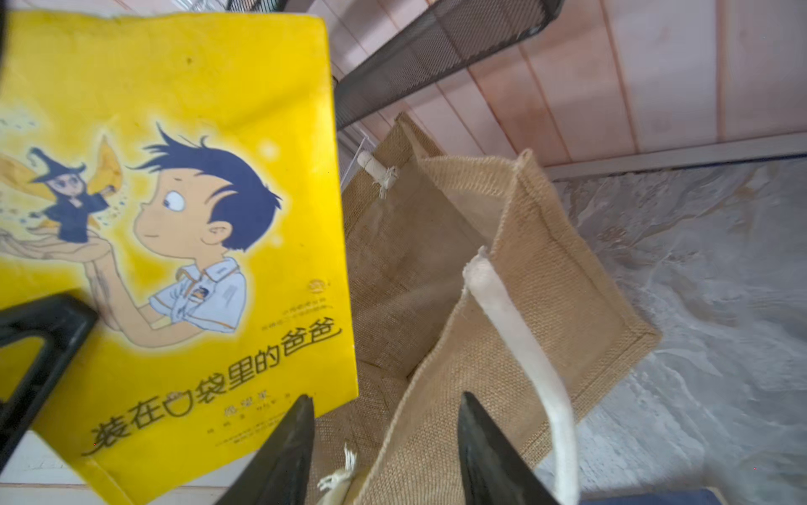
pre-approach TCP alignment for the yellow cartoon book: left: 81mm, up: 54mm
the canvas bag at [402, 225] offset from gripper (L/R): right: 13mm
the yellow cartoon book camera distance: 105mm
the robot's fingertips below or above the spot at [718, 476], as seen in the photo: above
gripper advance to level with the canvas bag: 243mm
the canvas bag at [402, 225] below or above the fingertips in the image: above
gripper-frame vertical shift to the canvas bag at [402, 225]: down: 36mm
